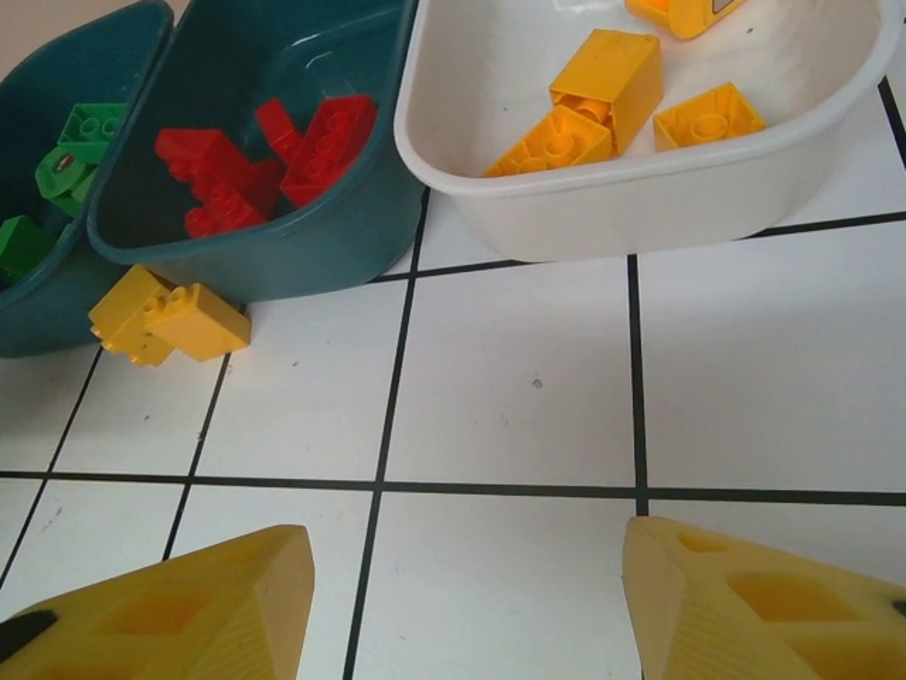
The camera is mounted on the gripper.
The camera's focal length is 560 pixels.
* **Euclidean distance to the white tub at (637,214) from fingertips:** 0.141 m
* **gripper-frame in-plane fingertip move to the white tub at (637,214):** right by 0.061 m, then up by 0.027 m
